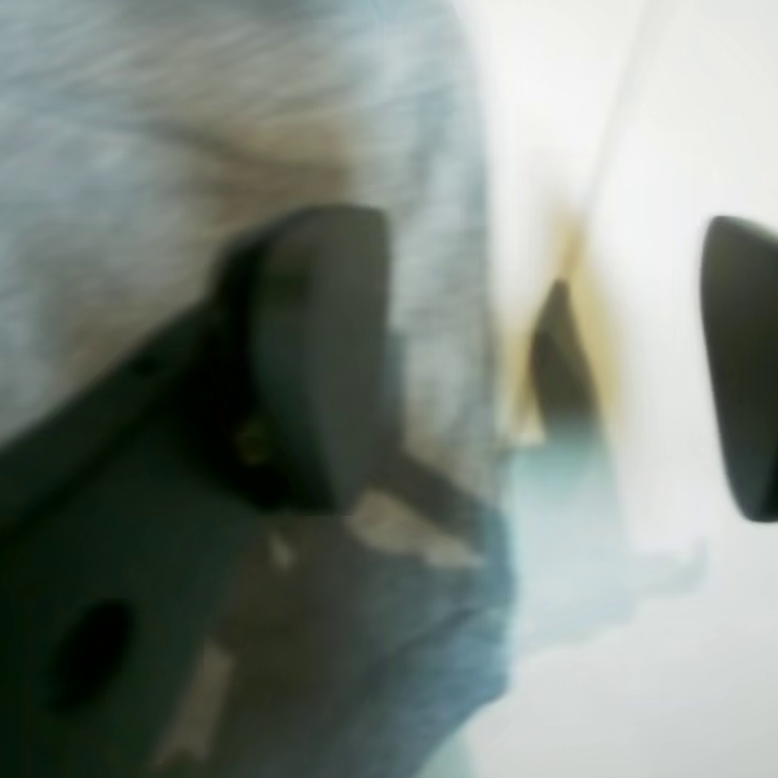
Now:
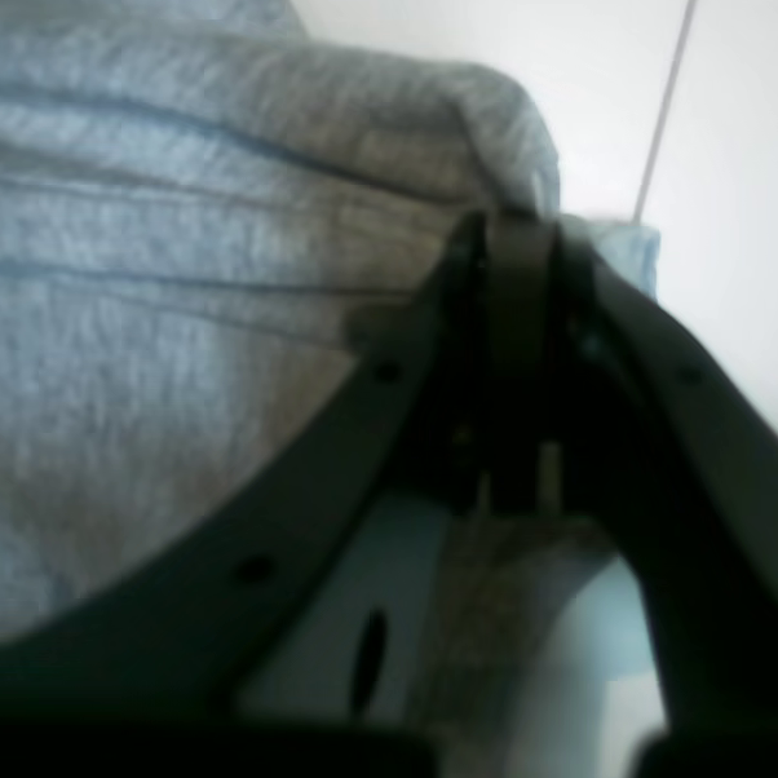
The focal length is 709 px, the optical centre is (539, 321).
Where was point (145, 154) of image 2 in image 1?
hidden
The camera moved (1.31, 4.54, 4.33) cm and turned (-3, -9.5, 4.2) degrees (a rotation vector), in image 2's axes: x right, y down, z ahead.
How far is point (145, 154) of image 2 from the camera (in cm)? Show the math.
Same point in image 1: hidden, so can't triangulate
Depth by eye ~ 13.0 cm
